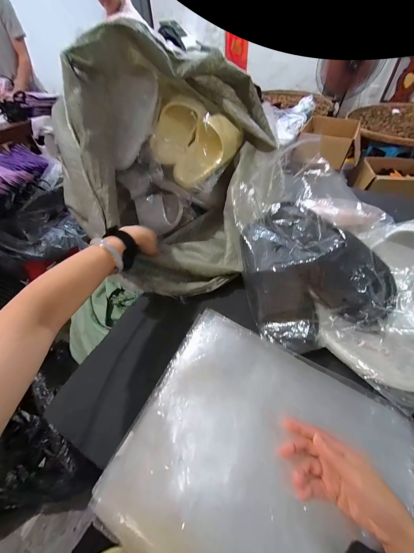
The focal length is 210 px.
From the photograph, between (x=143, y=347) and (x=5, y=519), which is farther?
(x=5, y=519)

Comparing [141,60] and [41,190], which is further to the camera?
[41,190]

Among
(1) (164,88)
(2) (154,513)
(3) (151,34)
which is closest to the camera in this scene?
(2) (154,513)

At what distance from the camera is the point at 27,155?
3.307ft

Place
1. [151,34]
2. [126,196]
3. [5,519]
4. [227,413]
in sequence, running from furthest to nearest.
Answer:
1. [5,519]
2. [126,196]
3. [151,34]
4. [227,413]

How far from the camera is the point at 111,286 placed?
81.1 centimetres

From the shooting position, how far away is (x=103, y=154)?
1.274 feet

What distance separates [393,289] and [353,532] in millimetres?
316

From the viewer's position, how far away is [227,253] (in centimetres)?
49.3

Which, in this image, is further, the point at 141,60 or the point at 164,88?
the point at 164,88

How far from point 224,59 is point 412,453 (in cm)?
81.1

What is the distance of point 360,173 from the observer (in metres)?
1.861

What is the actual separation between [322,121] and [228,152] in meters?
2.302

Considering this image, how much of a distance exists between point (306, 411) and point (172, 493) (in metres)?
0.226

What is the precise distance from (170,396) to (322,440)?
0.738 feet

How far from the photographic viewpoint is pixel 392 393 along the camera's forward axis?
0.265 metres

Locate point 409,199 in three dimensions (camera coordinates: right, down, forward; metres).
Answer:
(1.825, -0.689, 1.847)

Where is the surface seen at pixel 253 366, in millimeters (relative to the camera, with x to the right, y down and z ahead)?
(81, 157, 359)

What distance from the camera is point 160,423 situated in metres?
0.314

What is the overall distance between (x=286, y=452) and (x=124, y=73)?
0.753 m

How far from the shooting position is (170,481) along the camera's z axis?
27.1 centimetres

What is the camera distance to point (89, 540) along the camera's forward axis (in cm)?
38.7

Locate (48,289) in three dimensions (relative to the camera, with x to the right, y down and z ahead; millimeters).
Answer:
(-195, 15, 252)
